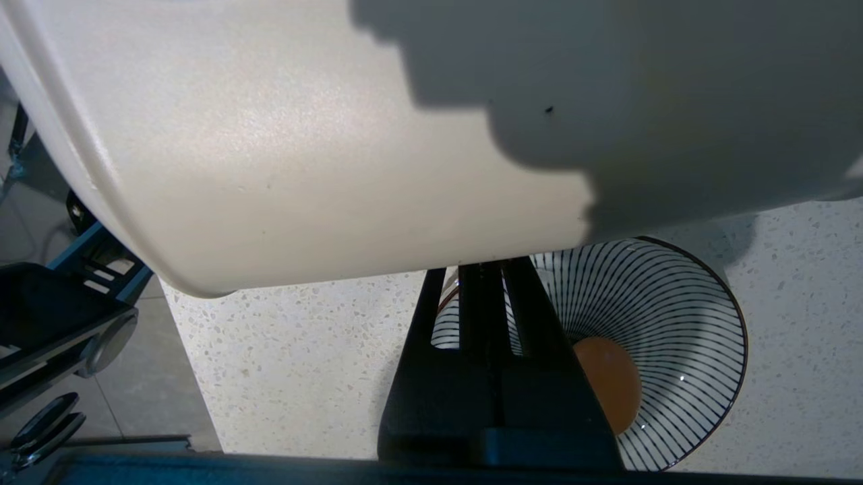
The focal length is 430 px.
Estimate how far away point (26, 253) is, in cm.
86.4
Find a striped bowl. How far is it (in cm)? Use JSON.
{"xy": [636, 295], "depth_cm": 24.1}
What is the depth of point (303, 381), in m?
0.276
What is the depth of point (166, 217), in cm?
5.7
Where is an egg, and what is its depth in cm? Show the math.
Position in the image: (607, 362)
Edges: (594, 336), (634, 418)
Size in pixels = √((634 - 594)² + (418 - 336)²) = 91 px
Actual size ≈ 4.6 cm
Distance = focal length × actual size / size in pixels = 430 × 4.6 / 91 = 21.7 cm
